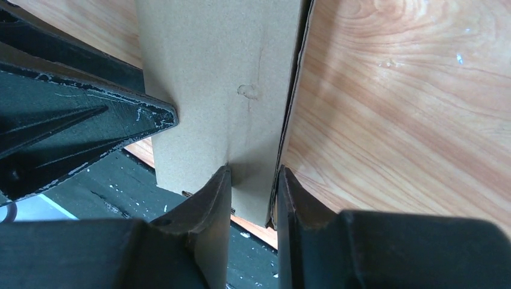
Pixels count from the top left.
The distance from the gripper fingertips to the cardboard seen at (222, 45) is what, in inches? Answer: 2.8
